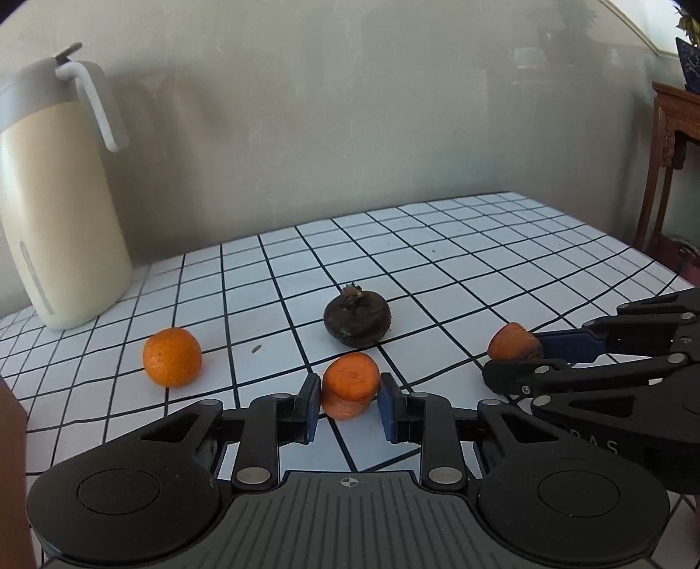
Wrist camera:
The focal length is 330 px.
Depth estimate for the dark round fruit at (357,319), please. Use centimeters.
That's 20.1 cm.
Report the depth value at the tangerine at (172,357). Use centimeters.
About 17.3 cm.
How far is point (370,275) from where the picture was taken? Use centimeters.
I'd estimate 28.8 cm.
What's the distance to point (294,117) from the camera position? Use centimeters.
That's 36.0 cm.
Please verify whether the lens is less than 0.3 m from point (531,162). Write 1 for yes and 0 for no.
0
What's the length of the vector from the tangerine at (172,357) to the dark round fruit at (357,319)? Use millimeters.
About 116 mm.
